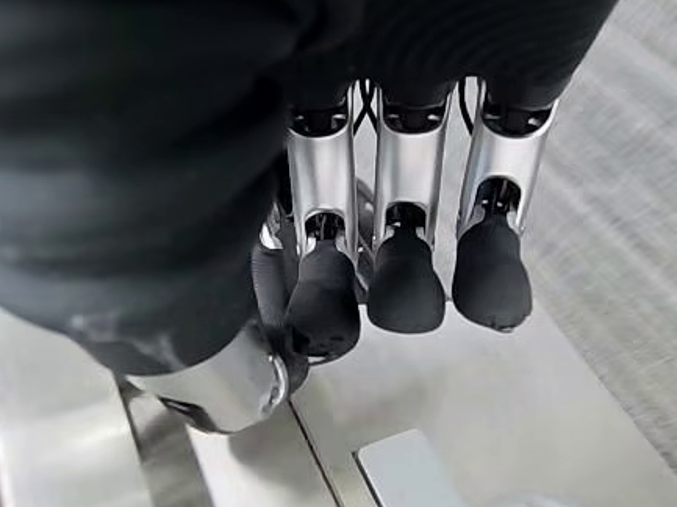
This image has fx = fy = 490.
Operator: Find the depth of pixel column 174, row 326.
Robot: 3.2 inches or so.
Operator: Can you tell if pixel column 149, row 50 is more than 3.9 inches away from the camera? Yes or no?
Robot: no
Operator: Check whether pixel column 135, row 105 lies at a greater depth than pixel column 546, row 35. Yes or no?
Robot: no
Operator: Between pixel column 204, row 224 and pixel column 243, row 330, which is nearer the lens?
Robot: Pixel column 204, row 224, by the look of it.
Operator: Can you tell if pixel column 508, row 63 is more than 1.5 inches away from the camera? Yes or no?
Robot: yes
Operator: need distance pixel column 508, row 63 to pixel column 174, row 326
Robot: About 2.8 inches.
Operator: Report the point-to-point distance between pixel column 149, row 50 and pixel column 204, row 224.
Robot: About 0.9 inches, straight-line.
